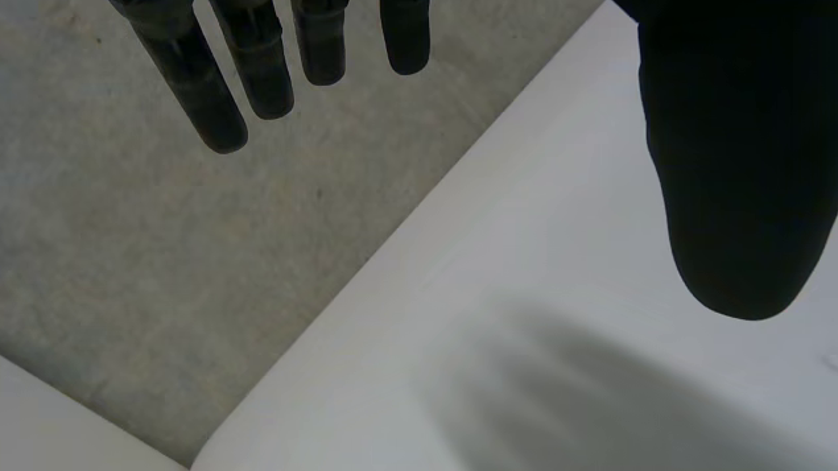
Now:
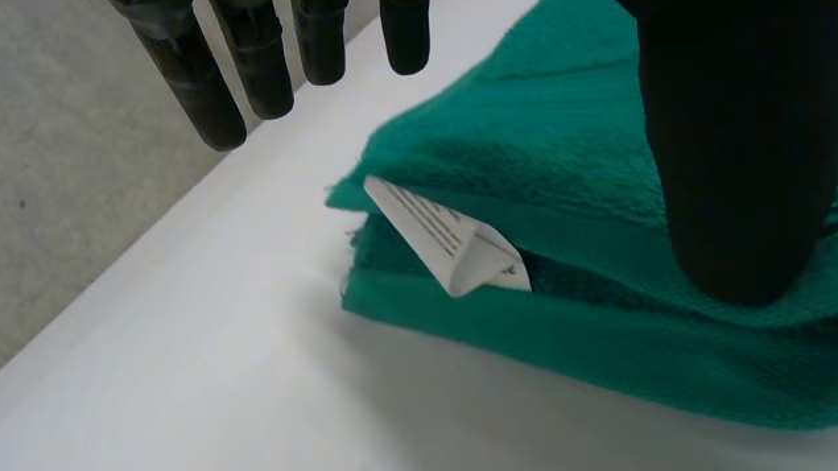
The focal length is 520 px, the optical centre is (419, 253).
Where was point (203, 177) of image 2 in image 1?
[454, 165]
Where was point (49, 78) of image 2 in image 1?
[339, 88]
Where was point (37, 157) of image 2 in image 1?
[330, 155]
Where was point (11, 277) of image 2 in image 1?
[311, 255]
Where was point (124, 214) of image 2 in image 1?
[391, 200]
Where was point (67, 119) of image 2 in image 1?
[351, 121]
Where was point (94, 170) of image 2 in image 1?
[370, 163]
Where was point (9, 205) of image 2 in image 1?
[311, 195]
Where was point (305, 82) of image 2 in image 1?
[540, 70]
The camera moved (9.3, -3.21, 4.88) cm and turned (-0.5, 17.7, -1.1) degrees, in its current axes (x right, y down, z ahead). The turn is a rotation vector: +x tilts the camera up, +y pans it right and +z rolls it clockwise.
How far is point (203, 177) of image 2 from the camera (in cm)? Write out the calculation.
In image 1: (454, 165)
Lens distortion: small
With the camera's turn undone = (454, 165) rotated by (0.5, -17.7, 1.1) degrees = (293, 157)
Shift in x = 293 − 203 = 90 px
Pixels from centre = 293 − 419 = -126 px
Depth = (focal length × move right − pixels from centre × move ahead) ÷ shift = (520 × 9.3 − (-126) × 4.88) ÷ 90 = (4836 − (-614.88)) ÷ 90 = 5450.88 ÷ 90 = 60.6 cm
